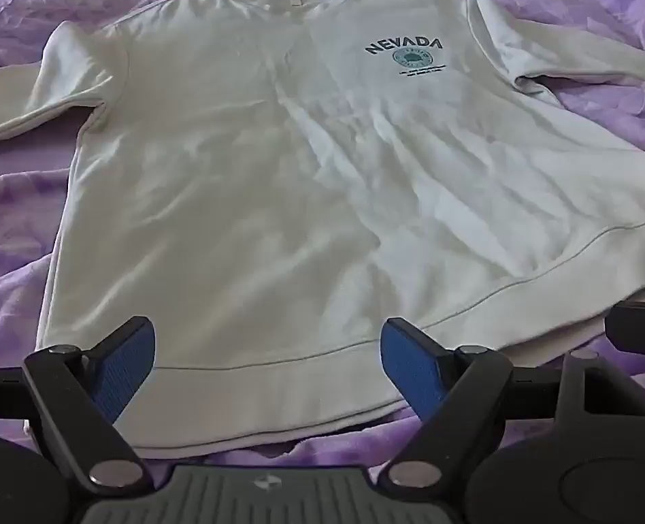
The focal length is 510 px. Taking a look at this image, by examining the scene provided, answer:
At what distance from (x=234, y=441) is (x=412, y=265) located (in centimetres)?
16.3

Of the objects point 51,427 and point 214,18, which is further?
point 214,18

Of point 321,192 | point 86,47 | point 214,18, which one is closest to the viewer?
point 321,192

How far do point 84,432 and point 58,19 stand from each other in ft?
2.139

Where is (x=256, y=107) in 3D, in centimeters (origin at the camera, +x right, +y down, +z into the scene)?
(-6.2, -14.6, 46.0)

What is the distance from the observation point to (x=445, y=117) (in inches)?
18.00

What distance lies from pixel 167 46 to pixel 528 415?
54.8 centimetres

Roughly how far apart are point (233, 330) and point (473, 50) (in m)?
0.461

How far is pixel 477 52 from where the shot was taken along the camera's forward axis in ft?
1.814

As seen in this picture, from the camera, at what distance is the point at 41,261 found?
308mm

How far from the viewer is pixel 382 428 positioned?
0.758 feet

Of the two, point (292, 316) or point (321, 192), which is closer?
point (292, 316)

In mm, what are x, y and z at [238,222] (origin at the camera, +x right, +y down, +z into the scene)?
(-58, -28, 350)

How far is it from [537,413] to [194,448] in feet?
0.577

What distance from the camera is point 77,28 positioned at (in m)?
0.495

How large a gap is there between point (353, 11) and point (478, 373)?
59.6 cm

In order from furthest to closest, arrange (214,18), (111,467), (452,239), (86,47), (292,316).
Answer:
(214,18)
(86,47)
(452,239)
(292,316)
(111,467)

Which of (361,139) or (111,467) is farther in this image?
(361,139)

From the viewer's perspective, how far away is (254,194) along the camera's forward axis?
375 mm

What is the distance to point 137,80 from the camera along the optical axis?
1.560ft

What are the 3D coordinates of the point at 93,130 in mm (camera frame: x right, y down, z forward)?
(-204, -116, 409)

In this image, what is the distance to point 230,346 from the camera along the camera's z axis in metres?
0.275

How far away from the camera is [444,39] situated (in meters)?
0.556
